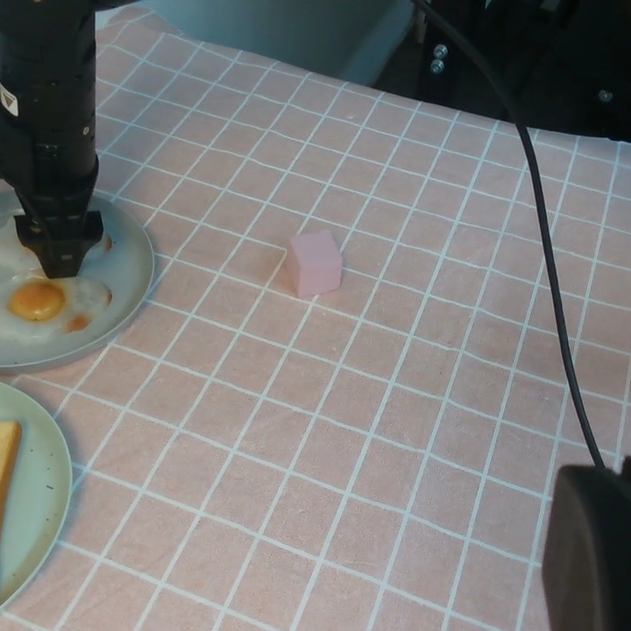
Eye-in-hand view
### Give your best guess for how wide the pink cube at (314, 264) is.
4 cm.

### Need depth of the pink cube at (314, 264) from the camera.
62 cm.

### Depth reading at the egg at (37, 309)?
60 cm.

